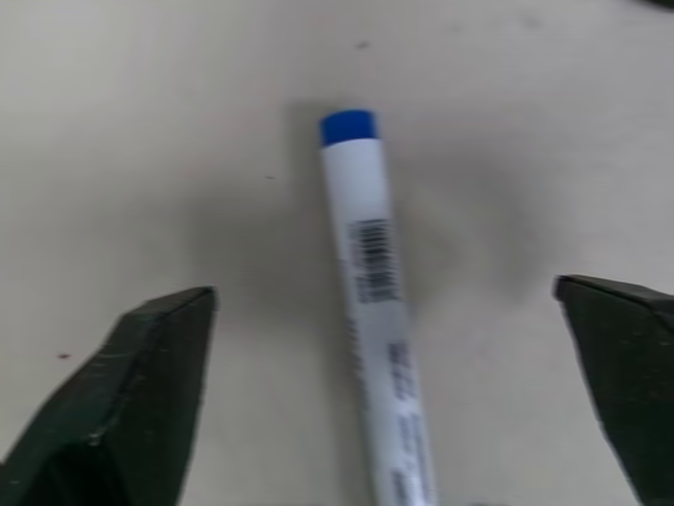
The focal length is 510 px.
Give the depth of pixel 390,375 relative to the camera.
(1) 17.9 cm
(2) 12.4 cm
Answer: 2
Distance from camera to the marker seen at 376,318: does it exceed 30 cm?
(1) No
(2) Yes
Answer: 1
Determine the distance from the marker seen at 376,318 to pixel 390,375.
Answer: 1.4 cm
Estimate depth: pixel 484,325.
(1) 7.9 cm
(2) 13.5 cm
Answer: 2
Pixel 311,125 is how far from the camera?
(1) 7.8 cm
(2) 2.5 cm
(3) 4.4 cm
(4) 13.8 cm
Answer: 4
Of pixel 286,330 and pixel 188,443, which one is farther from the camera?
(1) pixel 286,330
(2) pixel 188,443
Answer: 1
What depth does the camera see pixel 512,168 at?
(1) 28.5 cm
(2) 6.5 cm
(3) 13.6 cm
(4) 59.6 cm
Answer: 3
